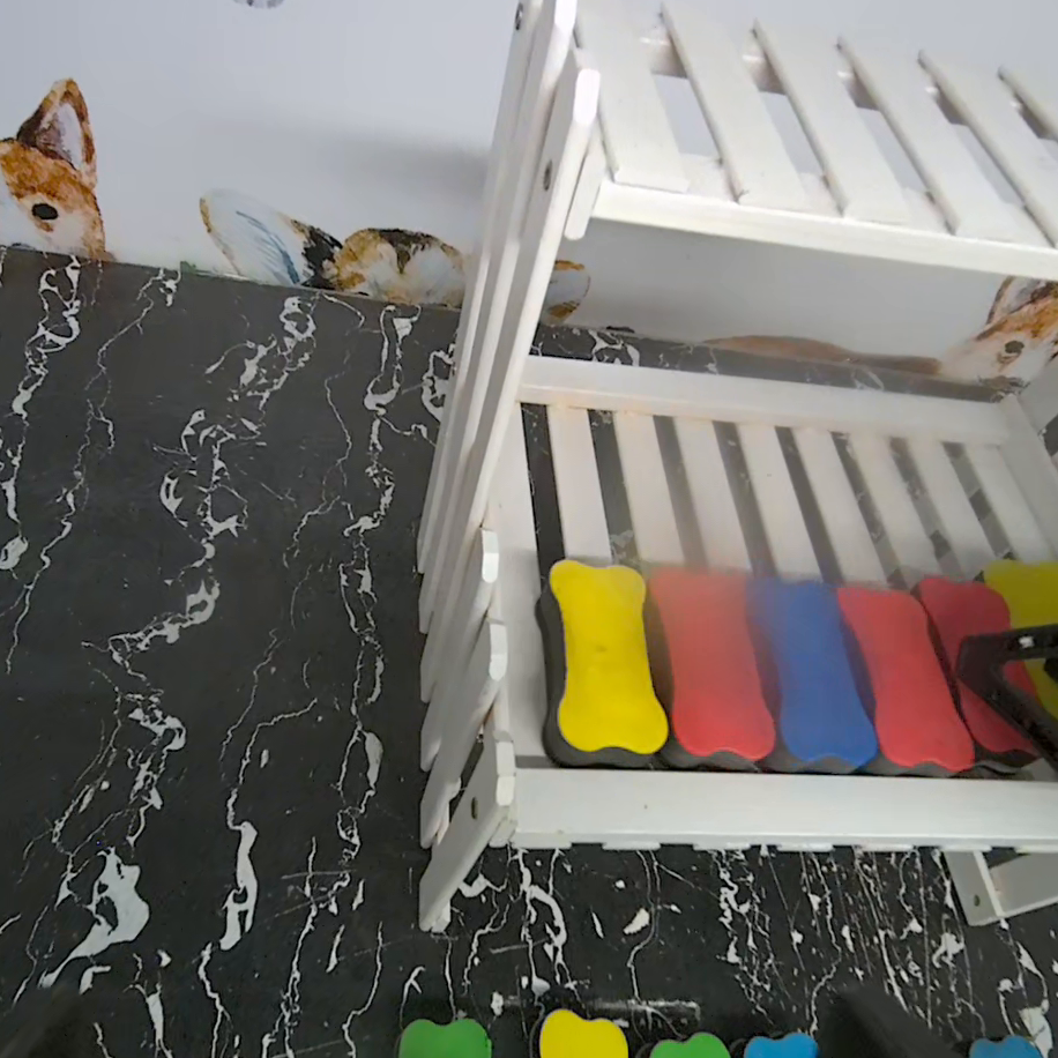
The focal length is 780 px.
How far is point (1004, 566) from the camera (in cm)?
33.2
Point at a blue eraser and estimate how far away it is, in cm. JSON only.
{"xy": [827, 734], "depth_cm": 26.7}
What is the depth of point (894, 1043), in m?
0.07
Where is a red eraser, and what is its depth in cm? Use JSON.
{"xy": [913, 700], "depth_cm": 27.8}
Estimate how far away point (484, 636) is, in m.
0.26
